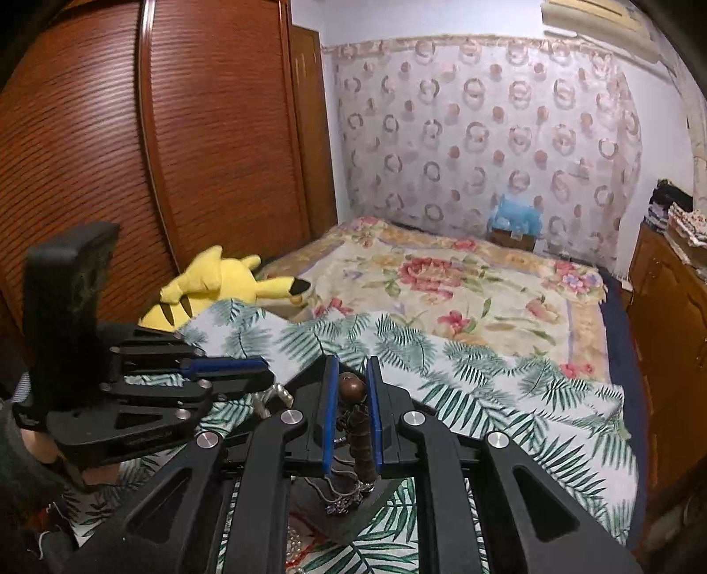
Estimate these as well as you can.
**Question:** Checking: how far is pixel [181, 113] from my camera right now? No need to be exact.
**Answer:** approx. 651 mm

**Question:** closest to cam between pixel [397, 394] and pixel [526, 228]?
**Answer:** pixel [397, 394]

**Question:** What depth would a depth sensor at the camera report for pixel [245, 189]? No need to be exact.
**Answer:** approx. 1021 mm

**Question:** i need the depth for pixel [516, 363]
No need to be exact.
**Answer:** approx. 600 mm

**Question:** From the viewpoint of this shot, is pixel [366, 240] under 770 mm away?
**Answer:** no

